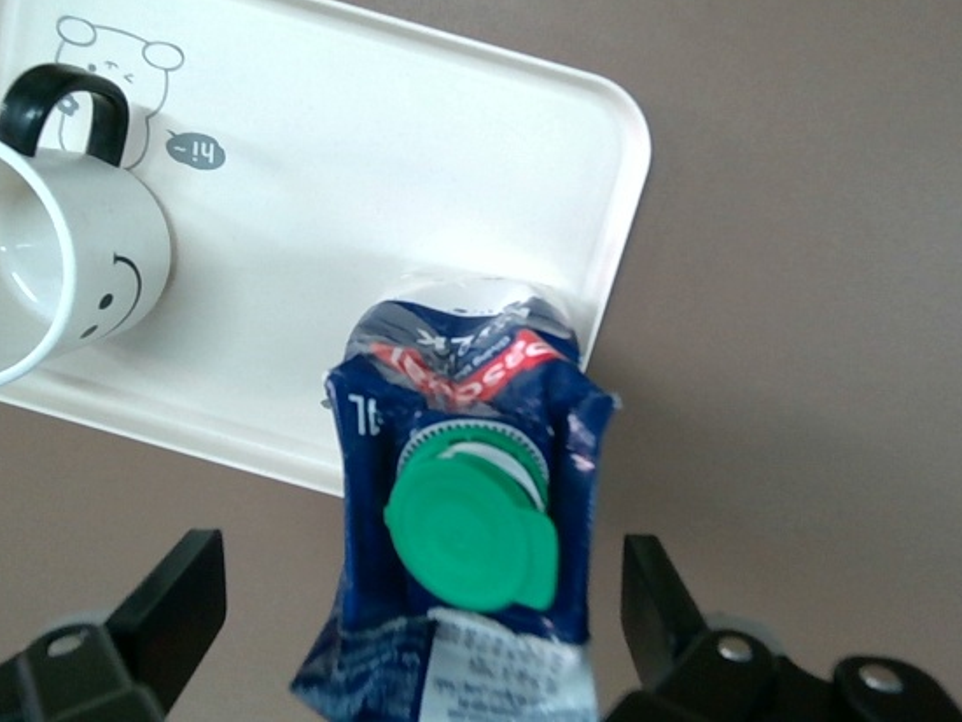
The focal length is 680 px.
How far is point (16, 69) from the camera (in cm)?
31.0
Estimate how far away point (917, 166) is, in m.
0.310
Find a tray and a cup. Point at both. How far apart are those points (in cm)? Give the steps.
Tray: pixel (333, 149), depth: about 31.2 cm
Cup: pixel (41, 250), depth: about 29.8 cm
Gap across the image: about 13.6 cm
Depth gap = 31.2 - 29.8 = 1.4 cm
Distance = sqrt(gap across the image^2 + depth gap^2) = sqrt(13.6^2 + 1.4^2) = 13.7 cm
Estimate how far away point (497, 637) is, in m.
0.166
